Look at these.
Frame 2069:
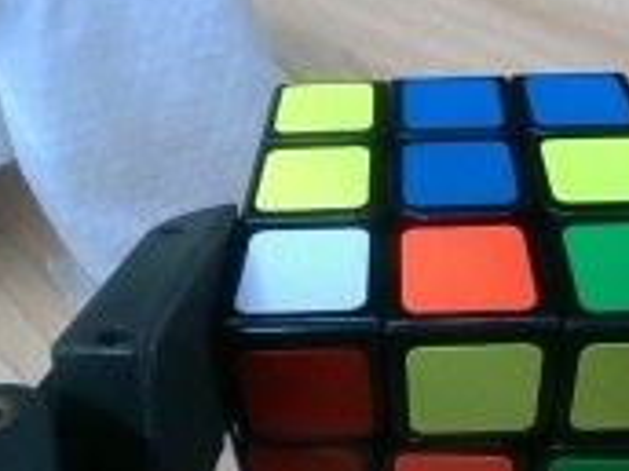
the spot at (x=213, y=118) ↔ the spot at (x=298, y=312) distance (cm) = 9
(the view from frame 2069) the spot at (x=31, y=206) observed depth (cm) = 21
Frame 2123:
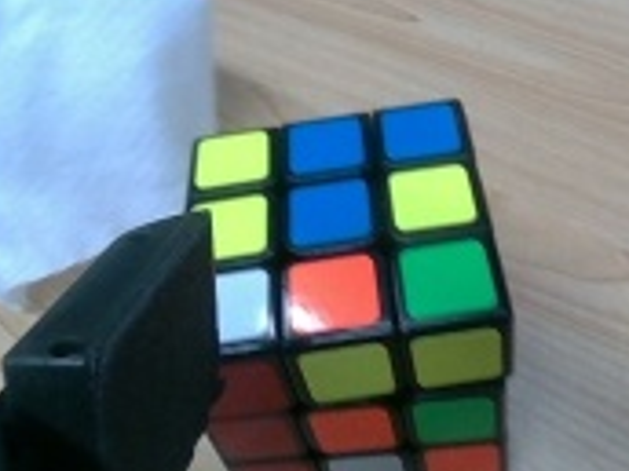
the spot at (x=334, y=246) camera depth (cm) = 13
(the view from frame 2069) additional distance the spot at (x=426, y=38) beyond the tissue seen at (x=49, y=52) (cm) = 8
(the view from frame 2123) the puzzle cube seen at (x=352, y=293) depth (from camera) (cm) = 13
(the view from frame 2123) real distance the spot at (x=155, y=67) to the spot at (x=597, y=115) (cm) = 13
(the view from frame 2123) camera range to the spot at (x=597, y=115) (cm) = 23
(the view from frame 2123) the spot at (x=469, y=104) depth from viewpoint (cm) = 24
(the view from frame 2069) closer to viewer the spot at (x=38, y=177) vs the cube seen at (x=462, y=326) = cube seen at (x=462, y=326)
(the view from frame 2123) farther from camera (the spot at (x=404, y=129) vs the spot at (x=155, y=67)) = spot at (x=155, y=67)
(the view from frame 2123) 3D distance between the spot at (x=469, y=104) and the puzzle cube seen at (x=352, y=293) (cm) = 13
